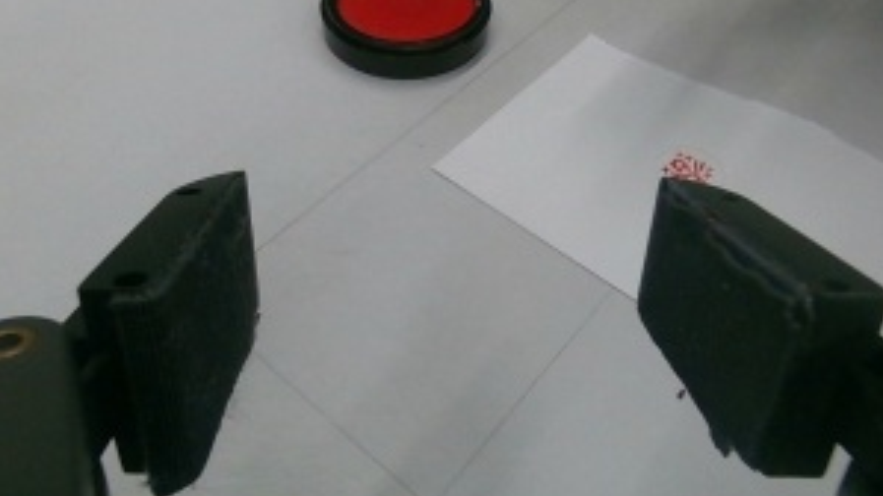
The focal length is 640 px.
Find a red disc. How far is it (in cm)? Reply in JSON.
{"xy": [406, 1], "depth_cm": 25.9}
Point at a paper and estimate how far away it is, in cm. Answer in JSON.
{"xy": [612, 125], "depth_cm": 23.7}
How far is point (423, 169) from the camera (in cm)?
22.4
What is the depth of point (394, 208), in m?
0.214
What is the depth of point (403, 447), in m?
0.169
